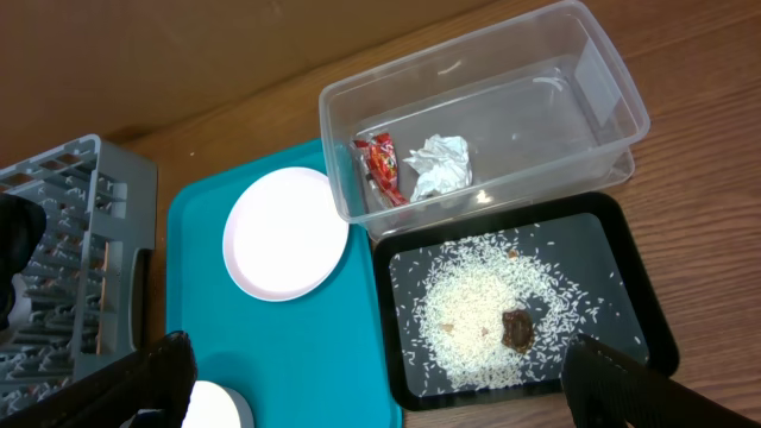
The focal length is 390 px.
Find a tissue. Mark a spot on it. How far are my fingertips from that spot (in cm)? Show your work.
Where the fingertips would meet: at (376, 353), depth ≈ 9.5 cm
Tissue: at (440, 161), depth ≈ 45.4 cm
Ahead = object depth - fingertip depth = 45.4 - 9.5 = 35.9 cm
Right of the fingertips ≈ 7.5 cm
Down from the fingertips ≈ -9.5 cm
Straight-line distance = √(ahead² + right² + down²) = √(35.9² + 7.5² + (-9.5)²) = 37.9 cm
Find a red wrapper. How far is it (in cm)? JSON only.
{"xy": [376, 149], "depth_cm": 51.7}
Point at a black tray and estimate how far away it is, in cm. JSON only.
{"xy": [583, 221], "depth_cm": 43.1}
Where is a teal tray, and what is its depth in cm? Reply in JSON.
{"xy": [291, 351], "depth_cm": 47.9}
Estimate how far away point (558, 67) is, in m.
0.49
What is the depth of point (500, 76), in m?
0.51
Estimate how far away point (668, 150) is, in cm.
43.4
